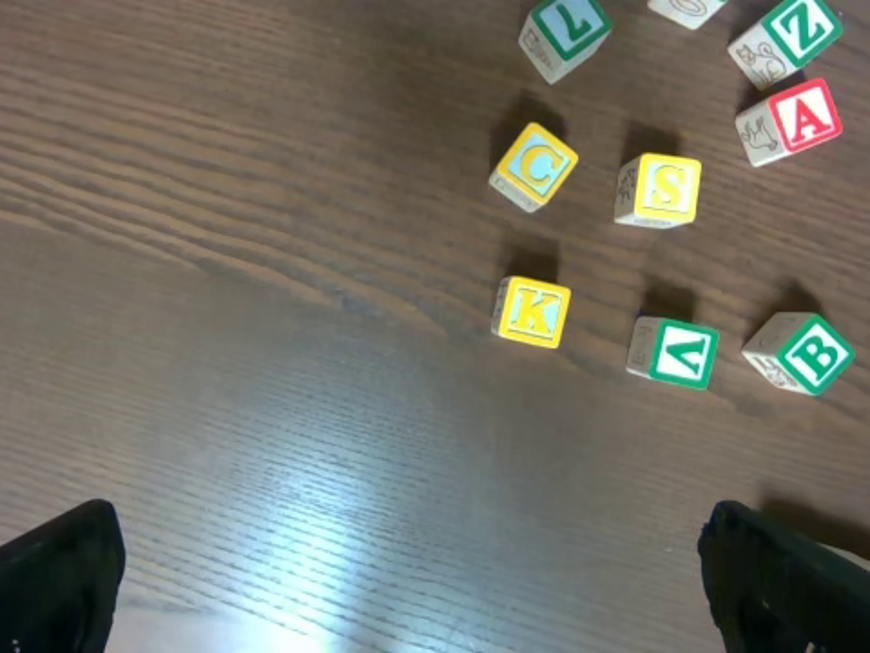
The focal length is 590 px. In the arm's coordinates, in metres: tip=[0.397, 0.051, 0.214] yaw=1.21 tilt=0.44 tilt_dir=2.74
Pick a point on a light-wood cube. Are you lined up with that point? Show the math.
Light-wood cube: at (658, 189)
Going straight down, the gripper lands at: (398, 382)
Gap right in the picture ≈ 0.125 m
Gap up in the picture ≈ 0.097 m
Picture right, in the arm's axes = (cos(yaw), sin(yaw)) = (cos(1.21), sin(1.21)) = (0.353, 0.936)
Picture up, in the arm's axes = (-sin(yaw), cos(yaw)) = (-0.936, 0.353)
Move = gap right × picture right + gap up × picture up = 0.125 × (0.353, 0.936) + 0.097 × (-0.936, 0.353) = (-0.047, 0.151) m
New position = tip + move = (0.397, 0.051) + (-0.047, 0.151) = (0.350, 0.202) m
Distance to move = √((-0.047)² + 0.151²) = 0.158 m
Lined up (within 0.02 m)? 0.158 ≥ 0.02, so no
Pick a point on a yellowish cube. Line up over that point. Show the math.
Yellowish cube: at (533, 300)
Going straight down, the gripper lands at: (398, 382)
Gap right in the picture ≈ 0.065 m
Gap up in the picture ≈ 0.044 m
Picture right, in the arm's axes = (cos(yaw), sin(yaw)) = (cos(1.21), sin(1.21)) = (0.353, 0.936)
Picture up, in the arm's axes = (-sin(yaw), cos(yaw)) = (-0.936, 0.353)
Move = gap right × picture right + gap up × picture up = 0.065 × (0.353, 0.936) + 0.044 × (-0.936, 0.353) = (-0.018, 0.076) m
New position = tip + move = (0.397, 0.051) + (-0.018, 0.076) = (0.379, 0.127) m
Distance to move = √((-0.018)² + 0.076²) = 0.078 m
Lined up before moving (within 0.02 m)? 0.078 ≥ 0.02, so no
